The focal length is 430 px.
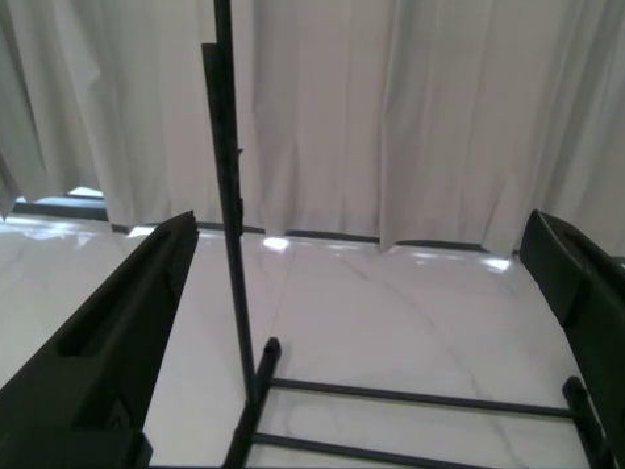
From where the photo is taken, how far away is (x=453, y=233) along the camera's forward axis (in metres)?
1.49

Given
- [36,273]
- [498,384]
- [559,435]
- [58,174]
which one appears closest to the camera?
[559,435]

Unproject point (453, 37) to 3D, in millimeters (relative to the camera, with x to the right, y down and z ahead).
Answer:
(407, -565, 1206)

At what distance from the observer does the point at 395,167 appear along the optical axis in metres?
1.38

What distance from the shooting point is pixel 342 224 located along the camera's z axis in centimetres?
153.5

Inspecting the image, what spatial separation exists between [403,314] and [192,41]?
101.6cm

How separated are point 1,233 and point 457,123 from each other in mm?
1593

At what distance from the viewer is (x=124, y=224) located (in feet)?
5.04

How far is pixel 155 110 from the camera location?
1400mm

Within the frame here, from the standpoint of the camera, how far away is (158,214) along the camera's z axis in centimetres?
157.2

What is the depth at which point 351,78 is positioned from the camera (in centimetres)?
129.3

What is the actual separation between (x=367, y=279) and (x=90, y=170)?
3.417 ft

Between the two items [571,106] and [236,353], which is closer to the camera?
[236,353]

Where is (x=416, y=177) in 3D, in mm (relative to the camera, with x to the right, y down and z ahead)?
(354, -192, 1428)

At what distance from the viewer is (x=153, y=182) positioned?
152.8cm

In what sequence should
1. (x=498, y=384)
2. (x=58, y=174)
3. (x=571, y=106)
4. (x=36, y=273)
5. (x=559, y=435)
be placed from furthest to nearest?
1. (x=58, y=174)
2. (x=36, y=273)
3. (x=571, y=106)
4. (x=498, y=384)
5. (x=559, y=435)

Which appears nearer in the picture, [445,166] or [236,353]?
[236,353]

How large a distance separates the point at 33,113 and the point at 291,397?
1.22m

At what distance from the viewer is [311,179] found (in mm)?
1483

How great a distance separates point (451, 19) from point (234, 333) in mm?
1060

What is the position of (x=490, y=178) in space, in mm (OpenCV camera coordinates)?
(595, -186, 1397)

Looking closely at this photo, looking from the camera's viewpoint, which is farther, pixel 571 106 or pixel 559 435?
pixel 571 106

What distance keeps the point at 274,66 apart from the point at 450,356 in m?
0.97
